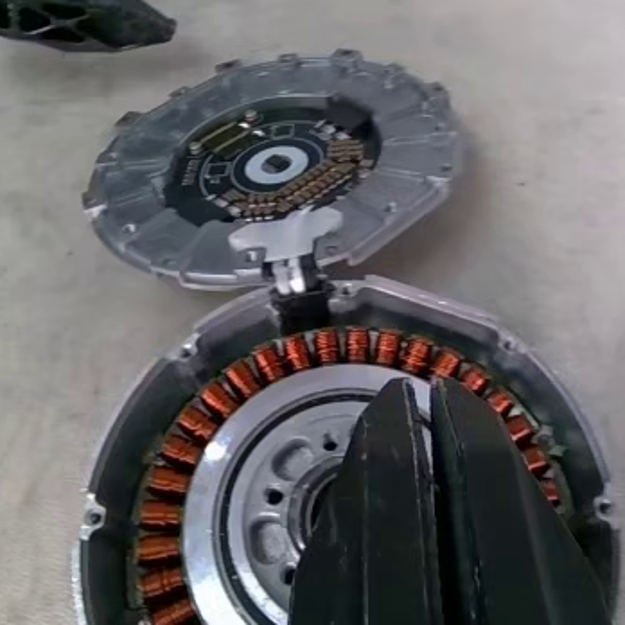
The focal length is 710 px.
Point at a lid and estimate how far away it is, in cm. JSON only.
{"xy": [286, 167], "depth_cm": 16.5}
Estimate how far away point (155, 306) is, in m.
0.168
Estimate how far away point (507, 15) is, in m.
0.217
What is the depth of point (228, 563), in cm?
11.0
